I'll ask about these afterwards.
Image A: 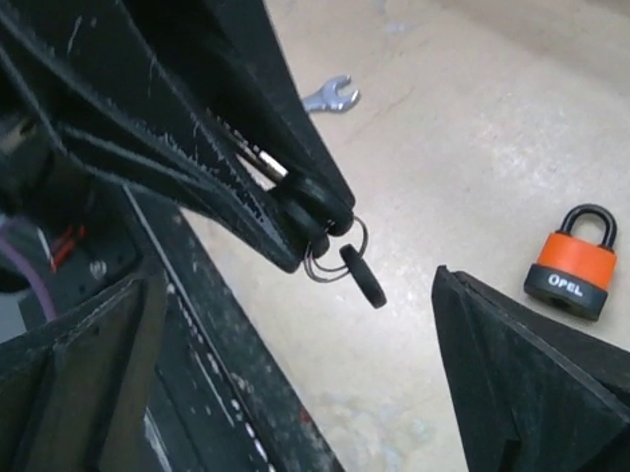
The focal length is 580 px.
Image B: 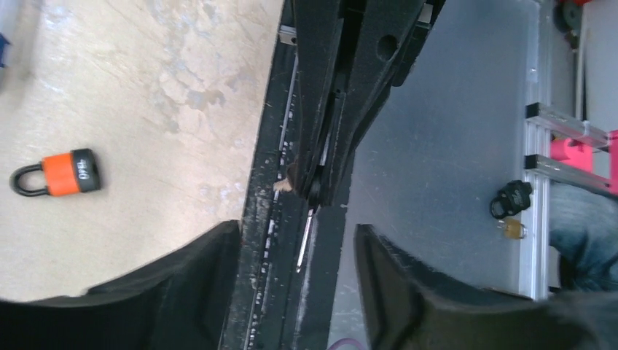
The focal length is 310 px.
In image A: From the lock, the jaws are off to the left as seen in the photo.
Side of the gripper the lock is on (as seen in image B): left
